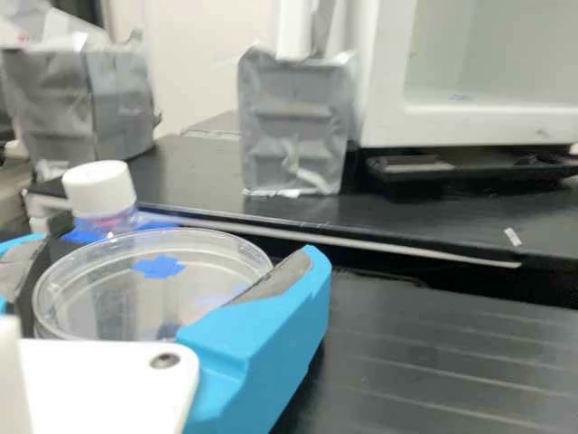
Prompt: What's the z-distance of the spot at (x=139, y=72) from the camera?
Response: 43.2 cm

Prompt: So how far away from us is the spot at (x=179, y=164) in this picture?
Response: 43.5 cm

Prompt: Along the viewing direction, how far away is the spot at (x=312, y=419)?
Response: 13.5 cm

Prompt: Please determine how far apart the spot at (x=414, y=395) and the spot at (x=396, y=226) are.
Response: 16.5 cm

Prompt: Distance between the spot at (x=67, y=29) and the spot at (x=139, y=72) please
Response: 7.5 cm

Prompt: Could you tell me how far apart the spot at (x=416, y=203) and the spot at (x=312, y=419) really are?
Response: 24.0 cm

